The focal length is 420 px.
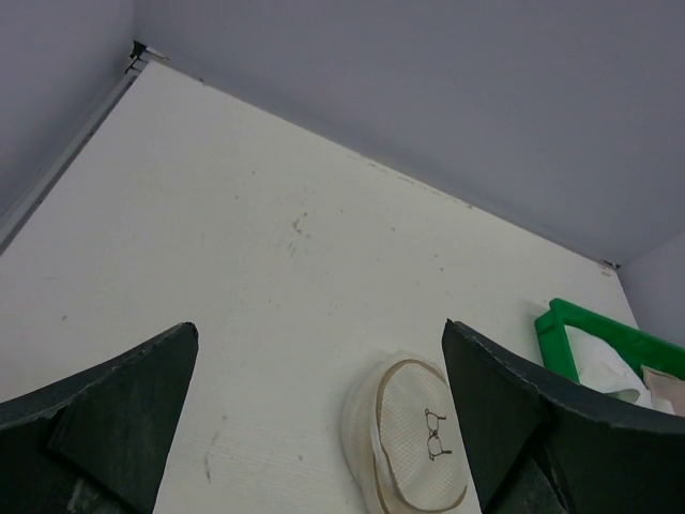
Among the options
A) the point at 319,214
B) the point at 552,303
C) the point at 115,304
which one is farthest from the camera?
the point at 552,303

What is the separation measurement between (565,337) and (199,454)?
57.1 centimetres

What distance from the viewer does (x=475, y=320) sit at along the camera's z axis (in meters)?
0.69

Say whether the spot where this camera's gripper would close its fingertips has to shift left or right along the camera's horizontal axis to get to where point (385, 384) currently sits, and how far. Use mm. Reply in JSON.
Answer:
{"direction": "right", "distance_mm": 49}

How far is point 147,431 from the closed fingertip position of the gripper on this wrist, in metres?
0.06

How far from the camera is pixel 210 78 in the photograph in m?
0.75

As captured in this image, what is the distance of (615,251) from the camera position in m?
1.02

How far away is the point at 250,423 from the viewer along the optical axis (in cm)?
44.6

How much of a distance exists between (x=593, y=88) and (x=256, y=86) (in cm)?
59.4

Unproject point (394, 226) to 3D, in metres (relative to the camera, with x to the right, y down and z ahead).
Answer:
(0.078, -0.059, 0.730)

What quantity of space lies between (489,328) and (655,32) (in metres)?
0.53

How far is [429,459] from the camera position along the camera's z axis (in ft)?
1.50

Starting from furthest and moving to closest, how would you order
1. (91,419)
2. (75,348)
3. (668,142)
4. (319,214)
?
(668,142) > (319,214) > (75,348) > (91,419)

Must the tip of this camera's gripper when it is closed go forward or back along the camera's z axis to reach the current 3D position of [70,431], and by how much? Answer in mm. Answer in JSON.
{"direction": "back", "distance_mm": 71}

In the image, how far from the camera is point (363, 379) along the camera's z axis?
536 mm

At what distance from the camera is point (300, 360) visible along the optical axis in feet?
1.68

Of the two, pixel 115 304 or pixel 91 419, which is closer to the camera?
pixel 91 419

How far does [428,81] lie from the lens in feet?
2.38

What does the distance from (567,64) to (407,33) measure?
0.896 ft

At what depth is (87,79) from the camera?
573 millimetres

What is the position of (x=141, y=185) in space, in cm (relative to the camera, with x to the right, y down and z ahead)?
(-27.4, -9.9, 54.8)

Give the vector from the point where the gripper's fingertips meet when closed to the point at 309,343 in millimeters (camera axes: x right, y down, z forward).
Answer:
(-42, 81, 383)

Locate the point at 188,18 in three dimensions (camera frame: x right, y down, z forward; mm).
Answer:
(-263, -396, 676)

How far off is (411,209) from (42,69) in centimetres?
57.2

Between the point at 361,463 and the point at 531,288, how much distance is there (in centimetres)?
52.3

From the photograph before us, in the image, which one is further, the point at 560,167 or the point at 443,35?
the point at 560,167

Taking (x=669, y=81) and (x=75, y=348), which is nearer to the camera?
(x=75, y=348)
